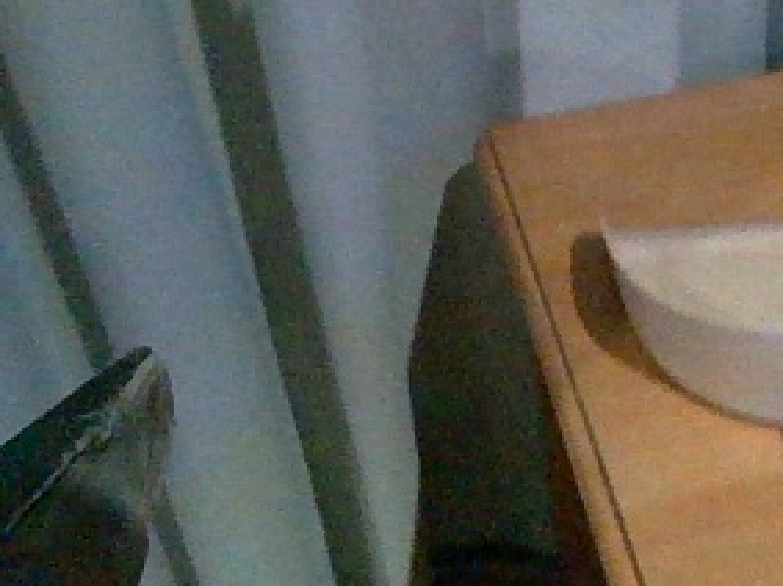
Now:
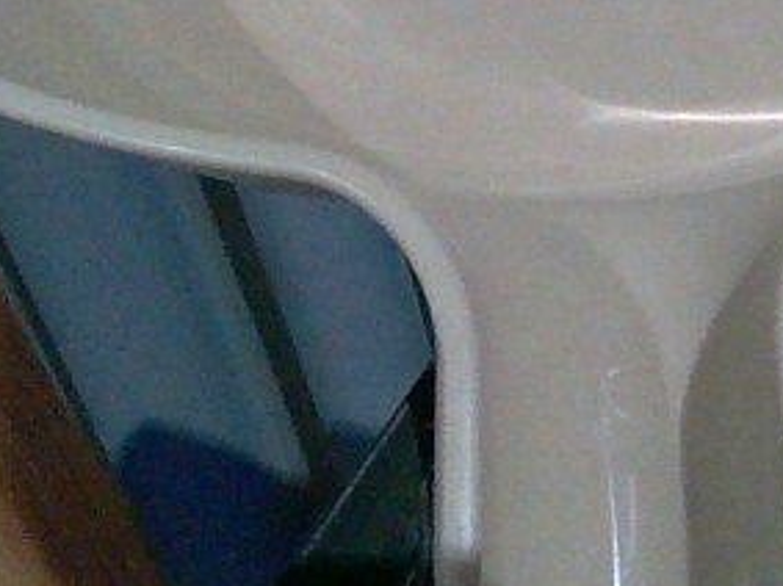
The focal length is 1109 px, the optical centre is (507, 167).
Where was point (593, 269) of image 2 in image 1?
moved
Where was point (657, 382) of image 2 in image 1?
moved
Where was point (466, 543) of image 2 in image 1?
moved
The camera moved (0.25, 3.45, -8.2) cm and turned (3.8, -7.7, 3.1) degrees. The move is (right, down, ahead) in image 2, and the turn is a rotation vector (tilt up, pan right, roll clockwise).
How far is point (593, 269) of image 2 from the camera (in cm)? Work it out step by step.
Match in image 1: it moved, so can't triangulate
Depth by eye ≈ 9.3 cm
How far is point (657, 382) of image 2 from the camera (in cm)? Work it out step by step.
Match in image 1: it moved, so can't triangulate
Depth by eye ≈ 8.7 cm
